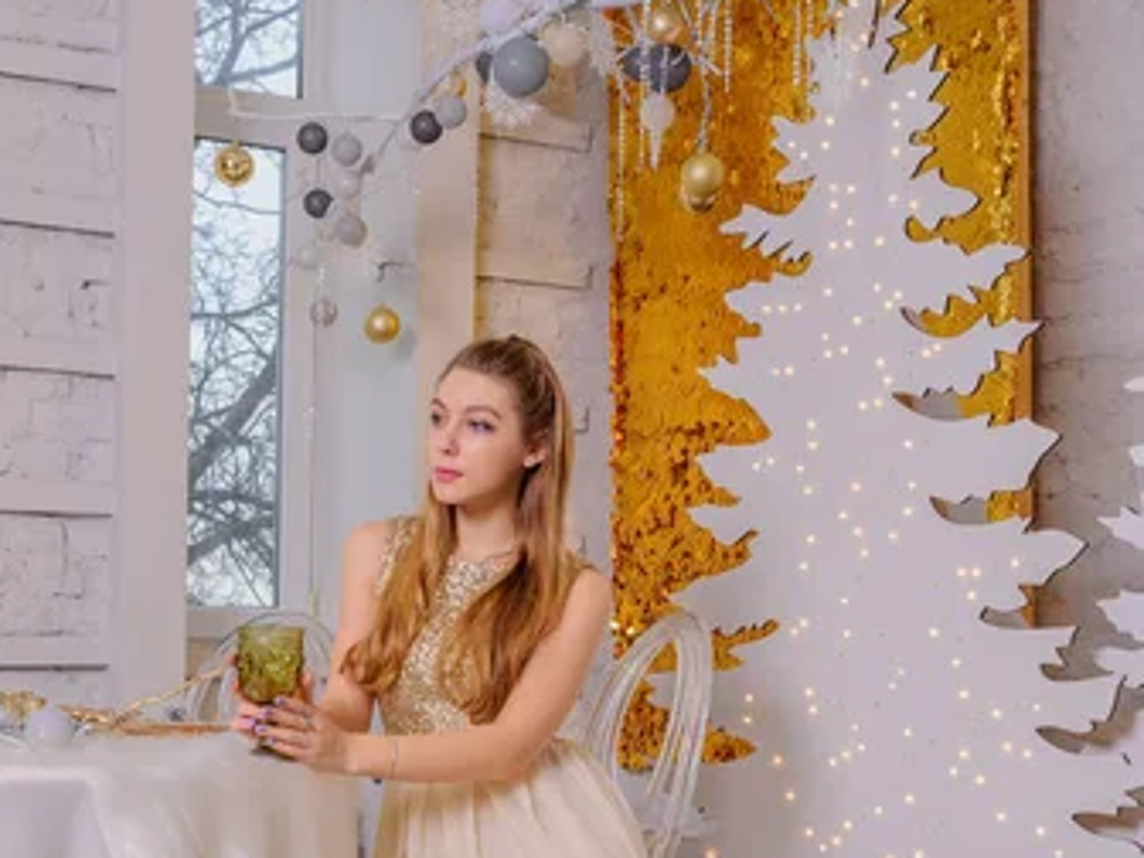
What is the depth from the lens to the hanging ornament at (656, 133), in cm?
367.2
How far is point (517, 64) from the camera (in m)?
3.430
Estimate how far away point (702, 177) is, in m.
3.416
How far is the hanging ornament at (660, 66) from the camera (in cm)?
358.8
